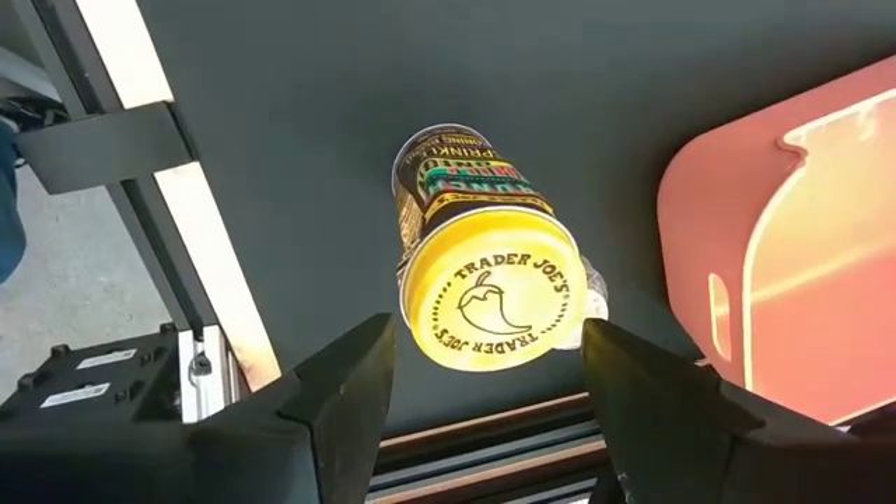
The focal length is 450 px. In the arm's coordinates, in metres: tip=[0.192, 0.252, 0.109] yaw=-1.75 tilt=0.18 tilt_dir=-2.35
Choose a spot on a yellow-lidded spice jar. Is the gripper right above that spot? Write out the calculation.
Yellow-lidded spice jar: pixel (489, 307)
Spot straight below the gripper: (483, 306)
Gap right in the picture ≈ 0.001 m
Gap up in the picture ≈ -0.001 m
Picture right, in the arm's axes = (cos(yaw), sin(yaw)) = (cos(-1.75), sin(-1.75)) = (-0.178, -0.984)
Picture up, in the arm's axes = (-sin(yaw), cos(yaw)) = (0.984, -0.178)
Move = gap right × picture right + gap up × picture up = 0.001 × (-0.178, -0.984) + (-0.001) × (0.984, -0.178) = (-0.001, -0.001) m
Target = tip + move = (0.192, 0.252) + (-0.001, -0.001) = (0.191, 0.251) m
Distance to move = √((-0.001)² + (-0.001)²) = 0.001 m
Lined up (within 0.02 m)? 0.001 < 0.02, so yes
